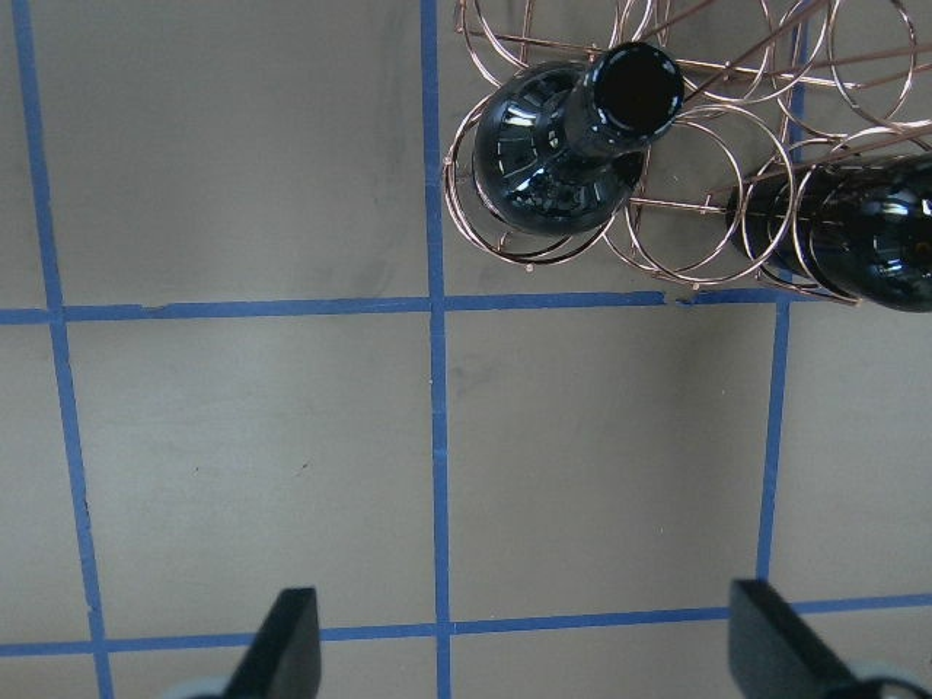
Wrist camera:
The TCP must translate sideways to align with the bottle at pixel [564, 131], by 2.0 centimetres right.
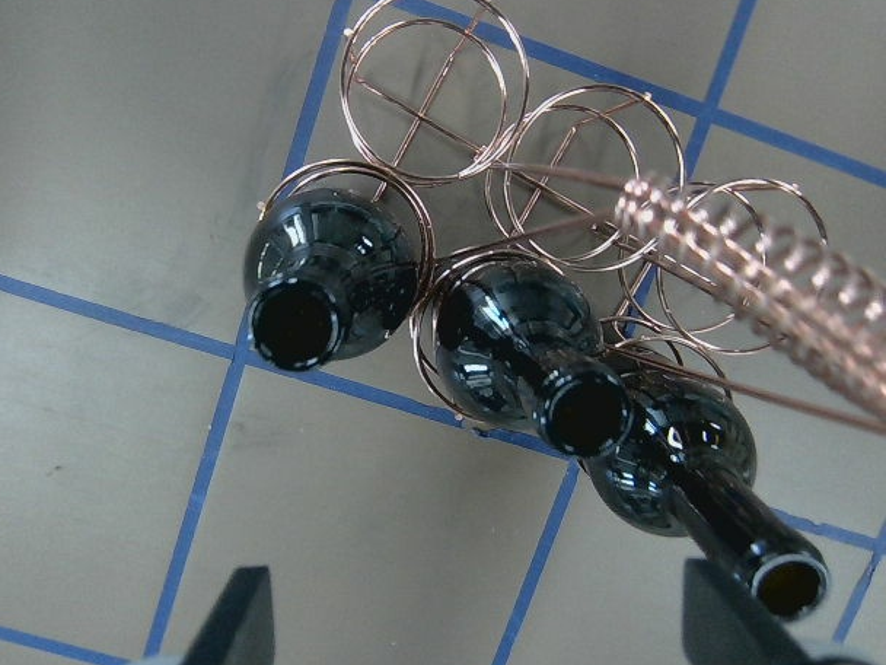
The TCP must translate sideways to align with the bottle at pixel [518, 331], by 2.3 centimetres right.
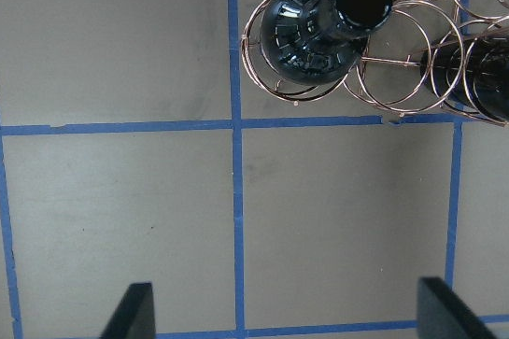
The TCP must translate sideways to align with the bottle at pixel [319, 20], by 2.4 centimetres right.
